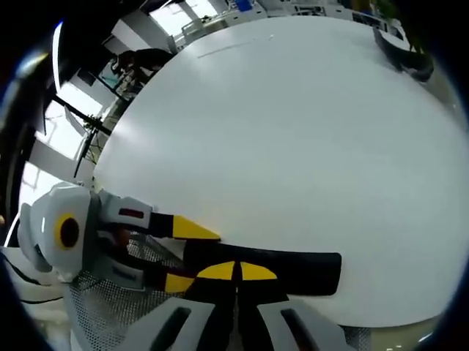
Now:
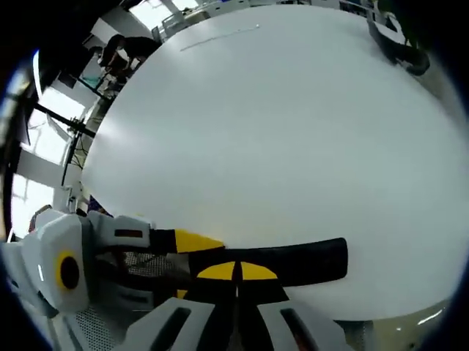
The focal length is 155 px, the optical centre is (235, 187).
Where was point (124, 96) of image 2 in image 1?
[142, 97]
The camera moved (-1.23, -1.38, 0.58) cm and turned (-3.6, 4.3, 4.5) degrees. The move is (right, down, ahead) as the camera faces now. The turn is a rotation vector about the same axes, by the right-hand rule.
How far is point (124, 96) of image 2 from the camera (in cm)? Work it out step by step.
In image 1: (142, 97)
Lens distortion: too large to triangulate
Depth by eye ≈ 45.5 cm
